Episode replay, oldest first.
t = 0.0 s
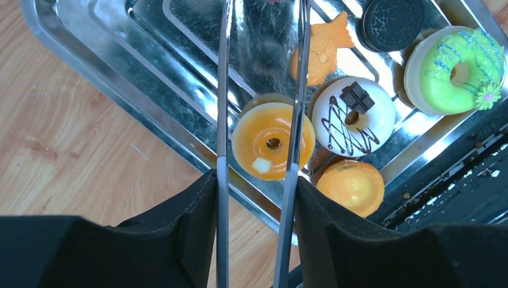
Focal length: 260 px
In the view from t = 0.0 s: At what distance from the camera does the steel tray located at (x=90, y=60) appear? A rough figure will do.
9 inches
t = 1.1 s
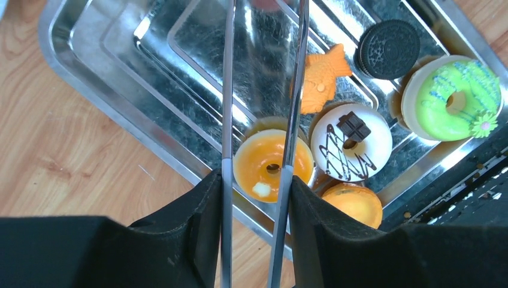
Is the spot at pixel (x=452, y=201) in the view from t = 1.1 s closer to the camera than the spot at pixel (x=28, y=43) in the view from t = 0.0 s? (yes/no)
no
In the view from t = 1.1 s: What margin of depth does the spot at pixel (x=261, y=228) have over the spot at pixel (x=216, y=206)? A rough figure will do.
6 inches
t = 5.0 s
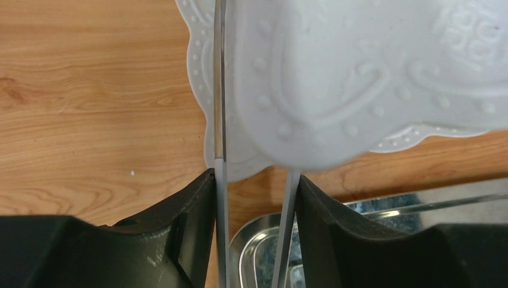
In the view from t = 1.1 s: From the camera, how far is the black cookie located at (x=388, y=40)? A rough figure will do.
8 inches
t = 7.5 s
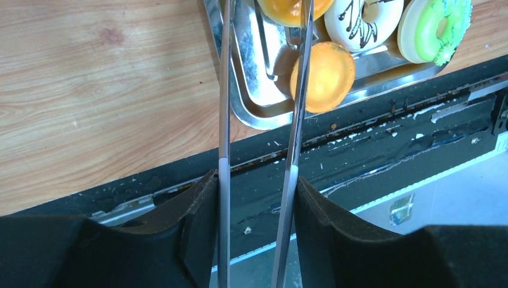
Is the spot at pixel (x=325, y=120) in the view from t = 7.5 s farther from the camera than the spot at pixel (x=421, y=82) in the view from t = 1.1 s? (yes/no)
yes
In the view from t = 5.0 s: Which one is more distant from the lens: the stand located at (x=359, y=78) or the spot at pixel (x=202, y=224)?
the stand located at (x=359, y=78)
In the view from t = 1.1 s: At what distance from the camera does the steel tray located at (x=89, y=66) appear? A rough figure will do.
9 inches
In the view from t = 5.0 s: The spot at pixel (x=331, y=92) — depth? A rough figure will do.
7 inches
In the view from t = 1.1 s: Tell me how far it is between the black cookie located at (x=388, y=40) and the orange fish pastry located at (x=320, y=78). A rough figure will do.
2 inches
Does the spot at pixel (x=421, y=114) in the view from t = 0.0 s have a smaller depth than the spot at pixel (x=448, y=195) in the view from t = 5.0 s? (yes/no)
no
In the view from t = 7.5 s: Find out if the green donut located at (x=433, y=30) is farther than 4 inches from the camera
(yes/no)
yes
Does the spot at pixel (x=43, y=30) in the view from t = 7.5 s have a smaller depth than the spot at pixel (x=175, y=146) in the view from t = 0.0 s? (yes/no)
yes
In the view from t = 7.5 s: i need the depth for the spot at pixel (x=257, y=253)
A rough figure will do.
13 inches
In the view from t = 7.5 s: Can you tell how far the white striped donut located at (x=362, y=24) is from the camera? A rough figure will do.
8 inches
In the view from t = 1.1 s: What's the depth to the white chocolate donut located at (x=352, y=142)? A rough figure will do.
9 inches
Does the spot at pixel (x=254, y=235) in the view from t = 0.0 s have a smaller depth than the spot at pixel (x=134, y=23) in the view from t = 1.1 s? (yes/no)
no
